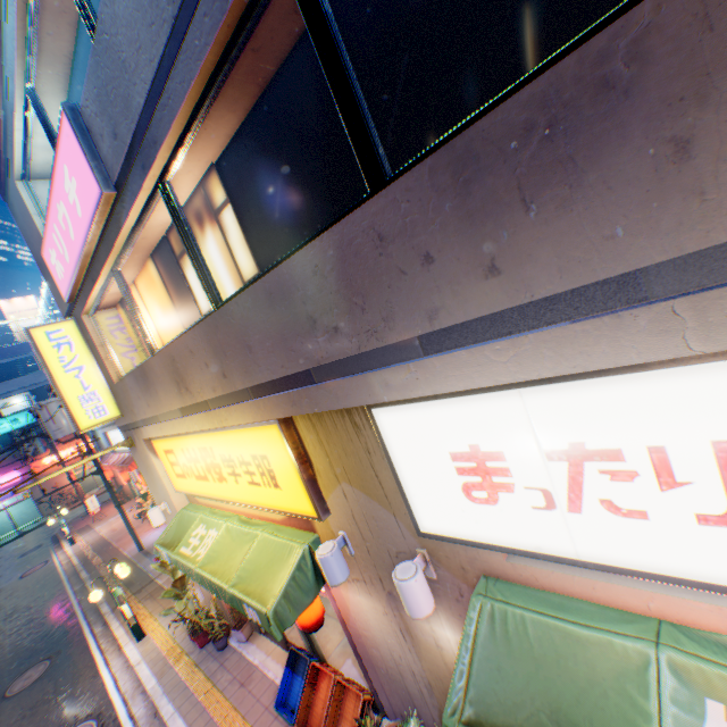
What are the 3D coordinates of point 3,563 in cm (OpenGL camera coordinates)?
(-2414, -1346, -2441)

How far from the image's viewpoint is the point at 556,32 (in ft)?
6.54

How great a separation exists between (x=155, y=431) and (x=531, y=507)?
7.34 m

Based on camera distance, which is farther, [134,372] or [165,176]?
[134,372]

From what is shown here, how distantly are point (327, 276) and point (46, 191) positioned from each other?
29.2 feet

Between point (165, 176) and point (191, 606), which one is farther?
point (191, 606)

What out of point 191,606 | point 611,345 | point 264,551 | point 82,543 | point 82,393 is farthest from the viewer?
point 82,543

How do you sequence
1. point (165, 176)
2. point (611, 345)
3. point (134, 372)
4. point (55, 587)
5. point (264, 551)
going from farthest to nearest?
1. point (55, 587)
2. point (134, 372)
3. point (264, 551)
4. point (165, 176)
5. point (611, 345)

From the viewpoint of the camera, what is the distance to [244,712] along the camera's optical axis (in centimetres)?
689

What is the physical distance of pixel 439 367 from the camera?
8.02 feet

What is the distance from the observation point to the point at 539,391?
219 centimetres

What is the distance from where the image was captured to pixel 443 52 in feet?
7.78

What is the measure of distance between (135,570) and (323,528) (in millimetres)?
14637

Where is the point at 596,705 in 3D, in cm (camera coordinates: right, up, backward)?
(146, -214, -227)

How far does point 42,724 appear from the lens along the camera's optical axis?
8.95 m

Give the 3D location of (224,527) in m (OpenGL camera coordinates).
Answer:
(-2.51, -2.96, -6.55)

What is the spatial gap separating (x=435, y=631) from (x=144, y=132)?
619 centimetres

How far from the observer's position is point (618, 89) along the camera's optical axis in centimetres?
144

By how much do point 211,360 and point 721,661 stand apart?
501 cm

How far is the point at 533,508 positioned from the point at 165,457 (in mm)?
7988

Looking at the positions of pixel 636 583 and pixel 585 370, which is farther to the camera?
pixel 636 583

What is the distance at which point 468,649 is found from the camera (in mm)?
2834

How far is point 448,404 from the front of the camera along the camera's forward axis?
104 inches
